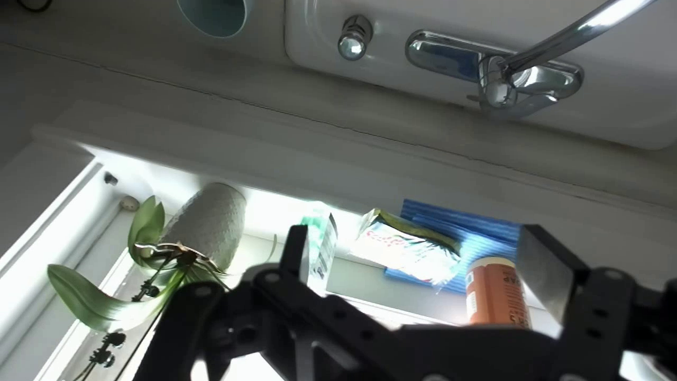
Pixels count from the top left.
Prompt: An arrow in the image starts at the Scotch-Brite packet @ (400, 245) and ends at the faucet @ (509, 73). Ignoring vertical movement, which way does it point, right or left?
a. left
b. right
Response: b. right

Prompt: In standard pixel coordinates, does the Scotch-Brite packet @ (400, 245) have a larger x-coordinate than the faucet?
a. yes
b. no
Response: b. no

